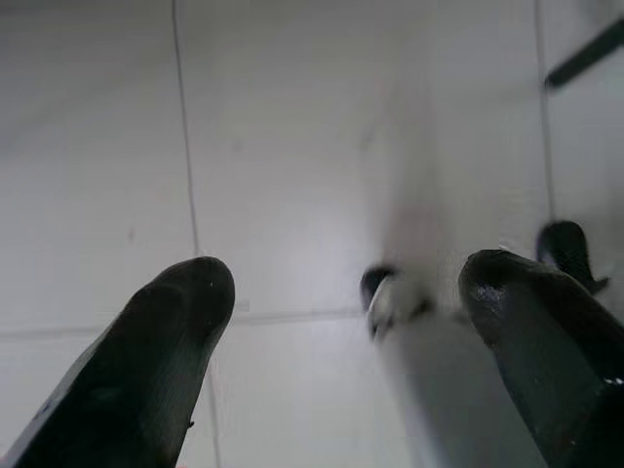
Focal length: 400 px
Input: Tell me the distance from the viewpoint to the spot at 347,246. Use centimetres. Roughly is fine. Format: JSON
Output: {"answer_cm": 61}
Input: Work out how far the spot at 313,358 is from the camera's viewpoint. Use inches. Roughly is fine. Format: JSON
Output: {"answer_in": 24}
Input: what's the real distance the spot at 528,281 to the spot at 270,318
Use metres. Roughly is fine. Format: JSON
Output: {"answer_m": 0.57}
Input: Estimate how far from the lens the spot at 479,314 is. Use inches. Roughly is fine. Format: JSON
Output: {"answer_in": 4}
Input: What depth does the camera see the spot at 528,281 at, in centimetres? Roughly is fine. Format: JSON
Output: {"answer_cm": 8}
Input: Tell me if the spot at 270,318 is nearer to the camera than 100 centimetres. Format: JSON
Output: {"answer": true}
